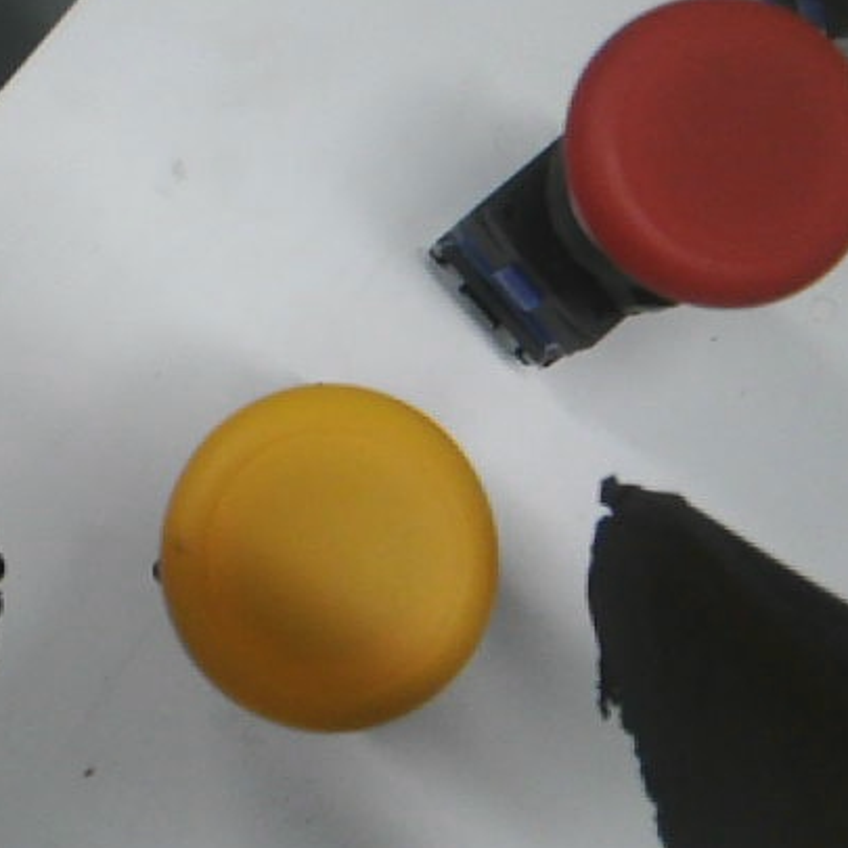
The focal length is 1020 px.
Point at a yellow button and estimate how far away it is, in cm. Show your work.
Position in the image: (333, 543)
Endpoints: (329, 386), (329, 729)
Size in pixels = 729 - 386 = 343 px
True size: about 3.8 cm
Depth = focal length * true size / size in pixels = 1020 * 3.8 / 343 = 11.3 cm
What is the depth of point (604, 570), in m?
0.115
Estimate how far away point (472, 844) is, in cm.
18.4
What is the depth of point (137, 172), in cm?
19.9
